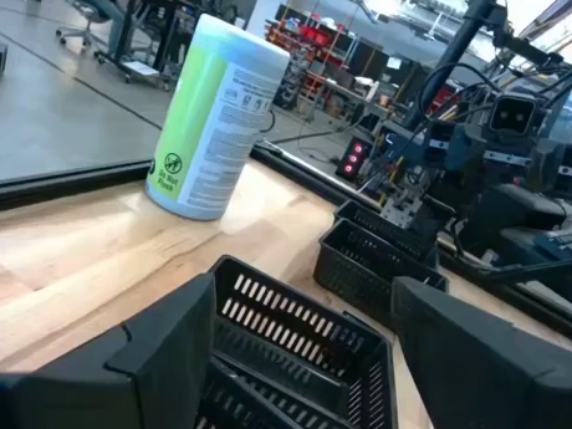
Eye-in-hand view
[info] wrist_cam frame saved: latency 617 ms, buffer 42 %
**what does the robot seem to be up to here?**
it looks like the gripper is reaching toward a black slotted basket on the table, maybe to pick it up or move it.

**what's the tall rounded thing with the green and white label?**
it's a plastic canister that looks like a tub of wipes.

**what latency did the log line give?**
the log gave a latency of 617 ms.

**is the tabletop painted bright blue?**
no, it's light wood

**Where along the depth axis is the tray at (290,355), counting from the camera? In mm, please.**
340 millimetres.

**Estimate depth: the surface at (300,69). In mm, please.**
4537 millimetres.

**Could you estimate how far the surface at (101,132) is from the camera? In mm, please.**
2514 millimetres.

